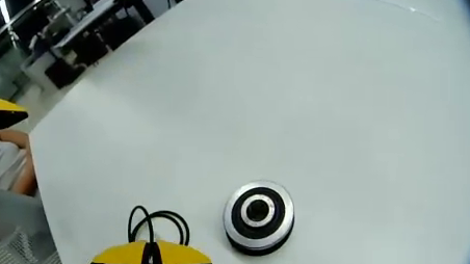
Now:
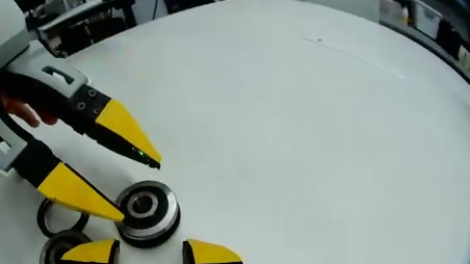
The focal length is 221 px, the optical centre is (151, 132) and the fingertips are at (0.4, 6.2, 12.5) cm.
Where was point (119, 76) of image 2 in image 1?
[148, 75]
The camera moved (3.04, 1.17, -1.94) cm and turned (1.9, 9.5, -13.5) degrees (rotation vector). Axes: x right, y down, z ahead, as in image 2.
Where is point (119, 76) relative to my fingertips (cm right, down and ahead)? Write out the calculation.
Same point in image 1: (148, 75)
Lens distortion: too large to triangulate
Estimated depth ≈ 33.8 cm
Right of the camera ≈ -5.1 cm
Down from the camera ≈ -8.9 cm
Offset = (right, down, depth) - fingertips = (-5.1, -8.9, 33.8) - (0.4, 6.2, 12.5) = (-5.5, -15.1, 21.3) cm
Between the fingers? no
